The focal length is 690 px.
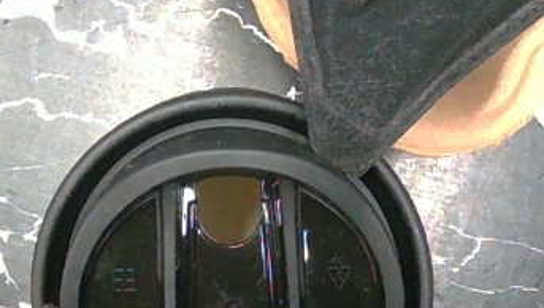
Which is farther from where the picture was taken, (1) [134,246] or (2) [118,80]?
(2) [118,80]

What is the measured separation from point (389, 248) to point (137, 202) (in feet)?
0.165

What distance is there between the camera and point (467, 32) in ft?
0.384

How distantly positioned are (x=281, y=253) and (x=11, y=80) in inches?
6.38

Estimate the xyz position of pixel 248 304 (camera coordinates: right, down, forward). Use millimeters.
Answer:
(-5, 30, 136)

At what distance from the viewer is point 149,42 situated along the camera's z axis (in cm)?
25.8

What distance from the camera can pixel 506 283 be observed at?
0.263m

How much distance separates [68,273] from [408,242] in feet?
0.230

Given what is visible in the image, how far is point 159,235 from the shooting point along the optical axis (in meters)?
0.134

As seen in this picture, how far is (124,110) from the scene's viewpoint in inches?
10.13

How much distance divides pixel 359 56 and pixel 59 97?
16.3cm

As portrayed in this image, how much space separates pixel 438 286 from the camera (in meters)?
0.261

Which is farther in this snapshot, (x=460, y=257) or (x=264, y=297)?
(x=460, y=257)

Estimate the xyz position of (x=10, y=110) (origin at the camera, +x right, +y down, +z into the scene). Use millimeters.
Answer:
(-98, -16, 255)

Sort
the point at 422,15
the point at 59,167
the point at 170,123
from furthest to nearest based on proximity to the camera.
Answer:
the point at 59,167, the point at 170,123, the point at 422,15

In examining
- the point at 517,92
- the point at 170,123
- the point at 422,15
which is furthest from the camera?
the point at 517,92

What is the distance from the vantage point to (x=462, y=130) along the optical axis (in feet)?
0.703

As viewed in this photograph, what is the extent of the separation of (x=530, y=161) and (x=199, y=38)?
0.132 m

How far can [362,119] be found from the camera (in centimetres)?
12.7

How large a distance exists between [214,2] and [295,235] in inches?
5.73

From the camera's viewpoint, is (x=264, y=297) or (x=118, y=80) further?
(x=118, y=80)

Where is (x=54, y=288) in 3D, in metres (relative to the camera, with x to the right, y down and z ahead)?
(-0.046, 0.028, 0.142)

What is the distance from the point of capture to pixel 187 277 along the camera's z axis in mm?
135
